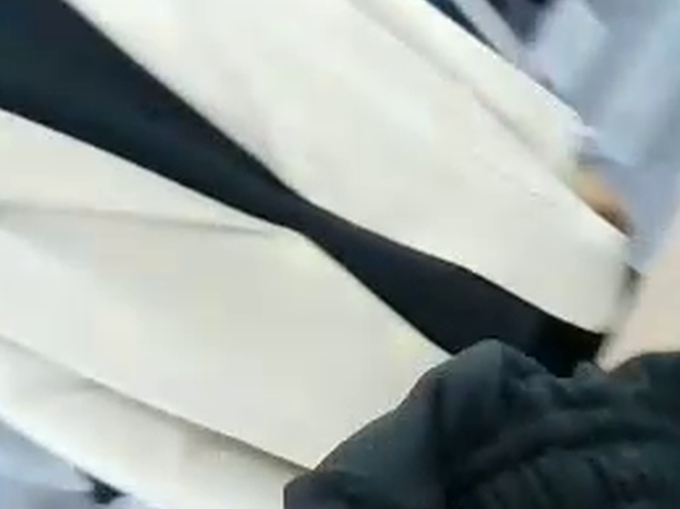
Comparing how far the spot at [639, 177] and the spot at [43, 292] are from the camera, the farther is the spot at [639, 177].
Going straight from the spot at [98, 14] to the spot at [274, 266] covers twenty-one centimetres.
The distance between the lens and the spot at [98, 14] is sixty centimetres.
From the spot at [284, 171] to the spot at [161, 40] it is thirteen centimetres.
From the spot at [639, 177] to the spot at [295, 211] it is one hundred forty-nine centimetres.
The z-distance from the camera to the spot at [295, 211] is sixty-eight centimetres.
